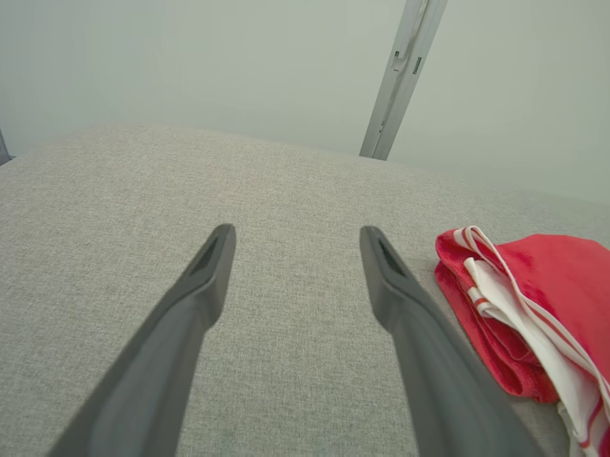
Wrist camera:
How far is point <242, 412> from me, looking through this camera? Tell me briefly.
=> From the viewpoint of this photo, point <242, 412> is 17 cm away.
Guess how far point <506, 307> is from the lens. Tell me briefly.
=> Looking through the camera, point <506, 307> is about 22 cm away.
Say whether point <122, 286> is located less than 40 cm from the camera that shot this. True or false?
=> True
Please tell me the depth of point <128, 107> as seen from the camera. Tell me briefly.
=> The estimated depth of point <128, 107> from the camera is 73 cm.
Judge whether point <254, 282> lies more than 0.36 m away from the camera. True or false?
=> False
